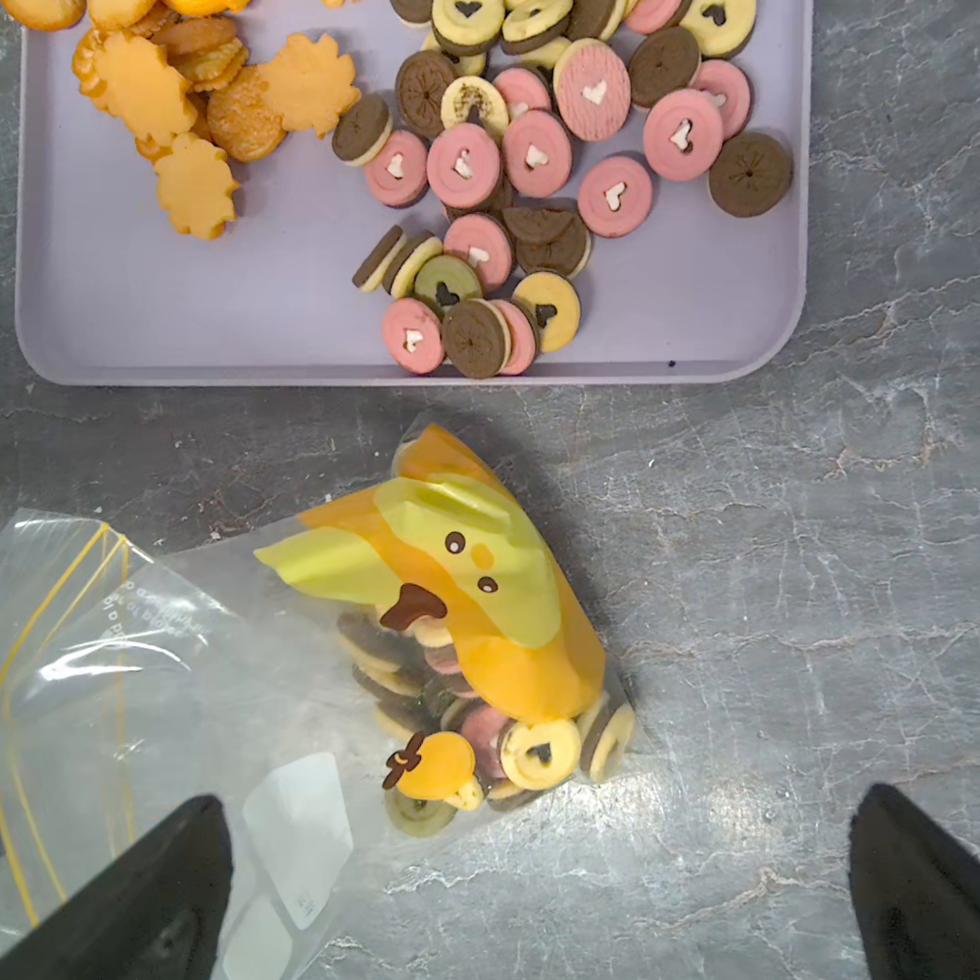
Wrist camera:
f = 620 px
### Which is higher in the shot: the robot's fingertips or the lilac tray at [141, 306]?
In the shot, the lilac tray at [141, 306] appears higher than the robot's fingertips.

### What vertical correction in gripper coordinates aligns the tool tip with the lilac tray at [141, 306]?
Shift 2.4 centimeters up.

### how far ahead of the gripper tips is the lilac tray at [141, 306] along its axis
Roughly 26.1 centimeters ahead of the tips.

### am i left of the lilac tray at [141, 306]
No.

